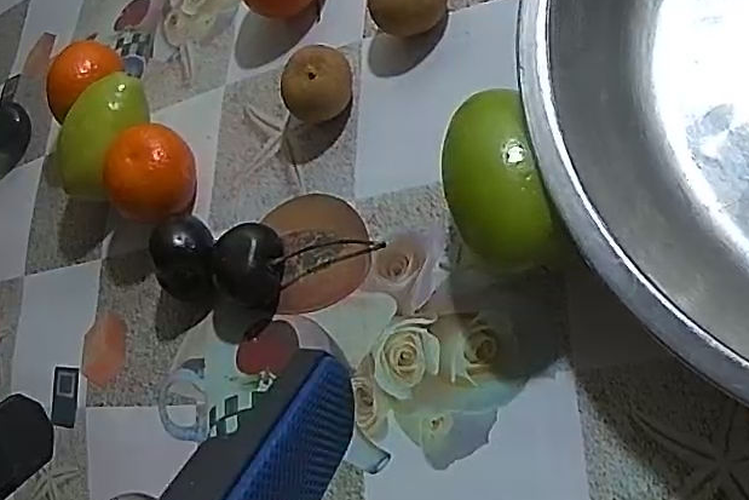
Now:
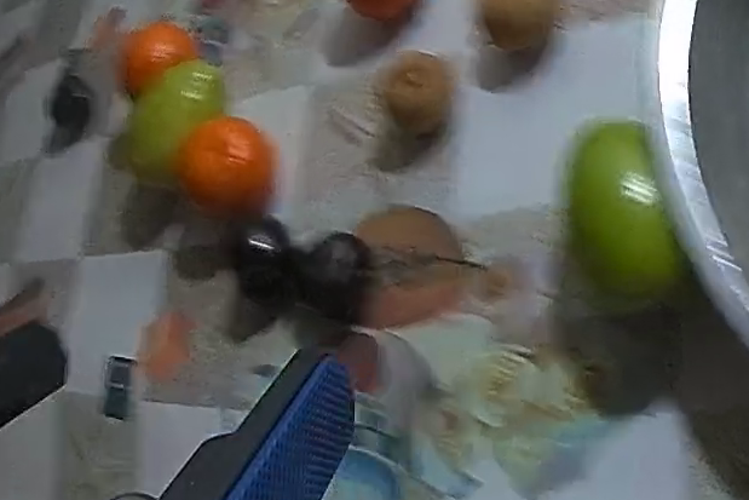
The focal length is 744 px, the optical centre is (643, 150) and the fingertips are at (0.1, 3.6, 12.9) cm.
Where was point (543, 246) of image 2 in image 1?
[438, 220]
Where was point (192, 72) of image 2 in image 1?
[115, 84]
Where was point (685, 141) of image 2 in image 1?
[556, 105]
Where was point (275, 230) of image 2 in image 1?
[196, 229]
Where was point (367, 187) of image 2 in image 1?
[276, 179]
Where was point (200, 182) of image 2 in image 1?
[125, 189]
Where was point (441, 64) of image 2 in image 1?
[340, 56]
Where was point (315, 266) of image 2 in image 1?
[234, 260]
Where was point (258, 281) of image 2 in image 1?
[182, 279]
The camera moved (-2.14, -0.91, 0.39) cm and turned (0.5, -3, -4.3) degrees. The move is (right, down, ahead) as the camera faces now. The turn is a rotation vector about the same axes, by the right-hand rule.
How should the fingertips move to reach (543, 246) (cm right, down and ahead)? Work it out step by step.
In image 1: (438, 220)
Lens distortion: small
Corrected for the turn = (438, 220) rotated by (-0.5, 3, 4.3) degrees = (474, 212)
Parallax in x = 474 − 543 = -69 px
Pixels from centre = 474 − 643 = -169 px
Depth = (focal length × move right − pixels from centre × move ahead) / parallax = (744 × (-2.14) − (-169) × 0.39) / (-69) = (-1592.16 − (-65.91)) / (-69) = -1526.25 / (-69) = 22.1 cm
Right of the camera = (x − centre x) × depth / focal length = (543 − 643) × 22.1 / 744 = -3.0 cm
Down from the camera = (y − centre y) × depth / focal length = (246 − 150) × 22.1 / 744 = 2.9 cm
Offset = (right, down, depth) − fingertips = (-3.0, 2.9, 22.1) − (0.1, 3.6, 12.9) = (-3.1, -0.7, 9.2) cm
Would the fingertips close on that exact spot? no
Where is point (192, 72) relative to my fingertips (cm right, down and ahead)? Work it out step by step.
In image 1: (115, 84)
Lens distortion: too large to triangulate
Estimated depth ≈ 23.9 cm
Right of the camera ≈ -16.8 cm
Down from the camera ≈ -2.9 cm
Offset = (right, down, depth) − fingertips = (-16.8, -2.9, 23.9) − (0.1, 3.6, 12.9) = (-16.9, -6.5, 11.0) cm
Would the fingertips close on that exact spot? no
